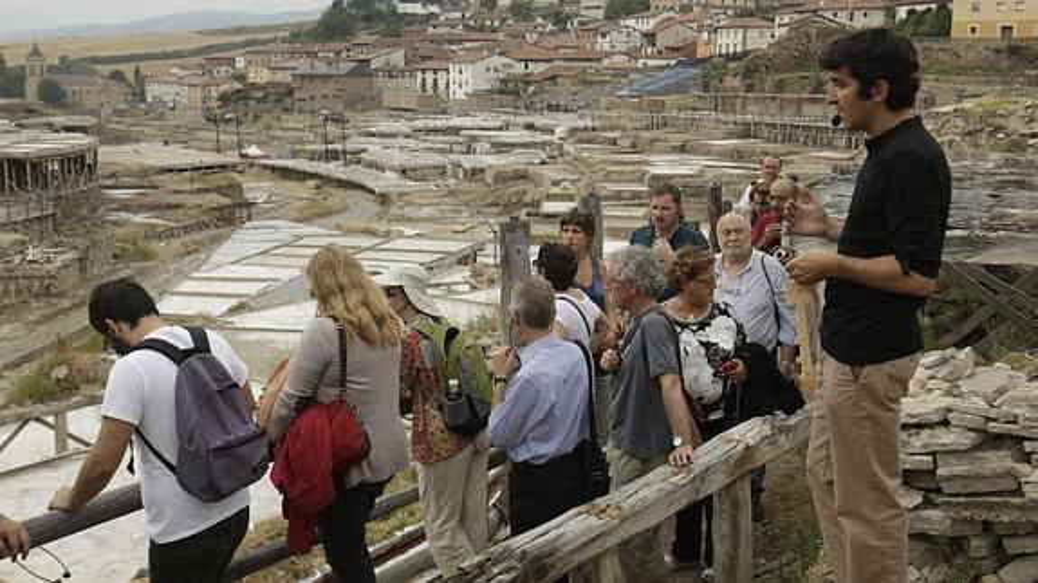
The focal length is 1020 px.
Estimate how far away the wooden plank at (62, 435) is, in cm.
917.2
